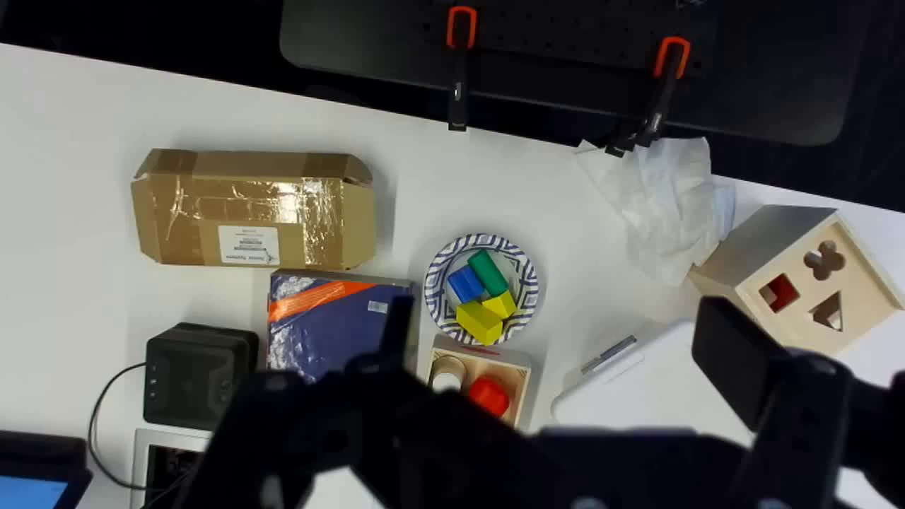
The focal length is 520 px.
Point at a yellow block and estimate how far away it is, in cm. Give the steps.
Location: (479, 320)
Opposite edges: (460, 304), (498, 337)
Size in pixels = sqrt((498 - 460)^2 + (337 - 304)^2) = 50 px
Physical size: about 6.6 cm
Depth = focal length * physical size / size in pixels = 520 * 6.6 / 50 = 68.6 cm
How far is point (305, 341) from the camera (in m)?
0.676
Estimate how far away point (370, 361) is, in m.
0.117
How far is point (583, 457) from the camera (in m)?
0.090
